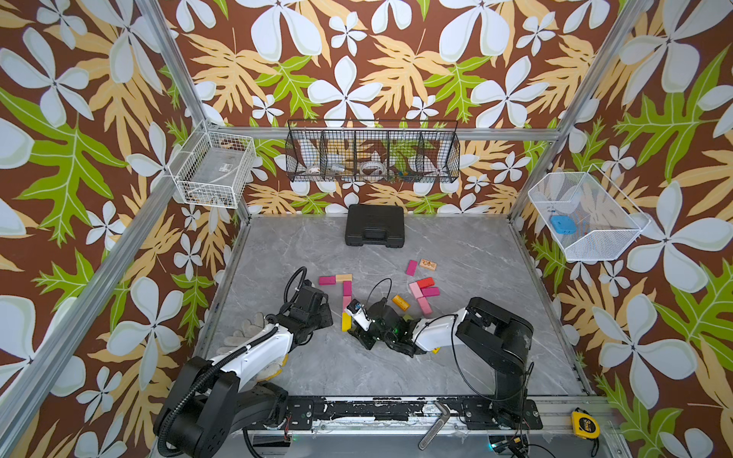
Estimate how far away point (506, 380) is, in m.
0.560
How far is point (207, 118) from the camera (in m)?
0.918
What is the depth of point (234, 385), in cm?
42.5
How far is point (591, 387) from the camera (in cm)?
84.4
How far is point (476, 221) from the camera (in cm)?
121.7
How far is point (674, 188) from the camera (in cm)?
59.8
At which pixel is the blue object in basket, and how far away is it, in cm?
(561, 224), 83.7 cm
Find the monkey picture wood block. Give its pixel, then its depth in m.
(425, 263), 1.059 m
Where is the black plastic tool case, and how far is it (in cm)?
(391, 218), 116.9 cm
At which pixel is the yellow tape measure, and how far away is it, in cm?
(584, 425), 72.1 cm
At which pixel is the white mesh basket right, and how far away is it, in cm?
(590, 219), 83.0 cm
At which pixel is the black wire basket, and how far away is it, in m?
(336, 150), 1.008 m
